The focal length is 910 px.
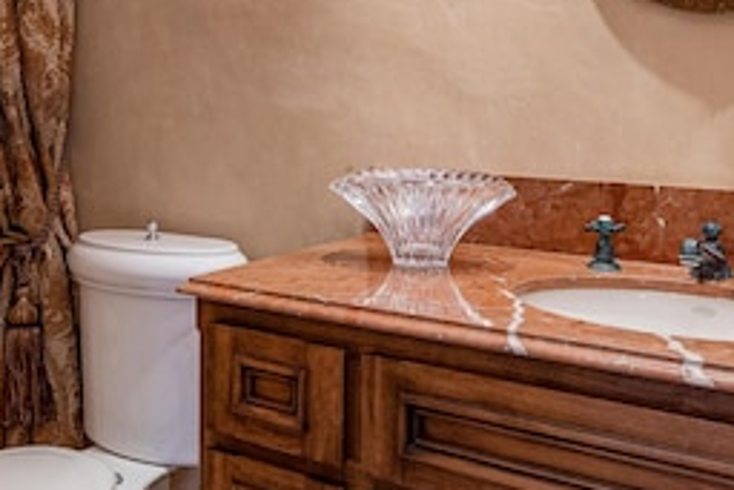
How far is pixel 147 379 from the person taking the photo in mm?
1824

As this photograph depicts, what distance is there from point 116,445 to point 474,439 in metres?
1.01

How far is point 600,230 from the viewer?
1434mm

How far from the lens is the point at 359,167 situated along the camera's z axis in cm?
177

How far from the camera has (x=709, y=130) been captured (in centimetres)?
145

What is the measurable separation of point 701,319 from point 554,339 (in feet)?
1.30

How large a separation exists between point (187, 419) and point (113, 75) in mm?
808

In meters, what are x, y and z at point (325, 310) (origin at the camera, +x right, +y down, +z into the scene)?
(-0.06, 0.08, 1.18)

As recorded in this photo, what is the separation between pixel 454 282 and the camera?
1356 millimetres

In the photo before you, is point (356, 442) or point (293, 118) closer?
point (356, 442)

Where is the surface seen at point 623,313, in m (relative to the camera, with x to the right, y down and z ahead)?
(0.36, 0.09, 1.38)

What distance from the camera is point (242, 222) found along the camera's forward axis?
6.35ft

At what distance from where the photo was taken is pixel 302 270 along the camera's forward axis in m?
1.39

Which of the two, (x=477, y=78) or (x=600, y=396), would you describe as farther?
(x=477, y=78)

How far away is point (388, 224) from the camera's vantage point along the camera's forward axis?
4.71ft

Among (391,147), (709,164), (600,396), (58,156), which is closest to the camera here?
(600,396)

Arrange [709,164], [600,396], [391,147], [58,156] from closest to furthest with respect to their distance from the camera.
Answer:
[600,396] → [709,164] → [391,147] → [58,156]

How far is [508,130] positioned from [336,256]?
378 millimetres

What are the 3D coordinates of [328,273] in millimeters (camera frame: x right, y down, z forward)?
(-62, 38, 1375)

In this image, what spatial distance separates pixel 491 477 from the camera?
43.7 inches

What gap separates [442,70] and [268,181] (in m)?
0.46

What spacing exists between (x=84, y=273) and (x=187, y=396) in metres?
0.32

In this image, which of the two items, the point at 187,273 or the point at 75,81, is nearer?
the point at 187,273
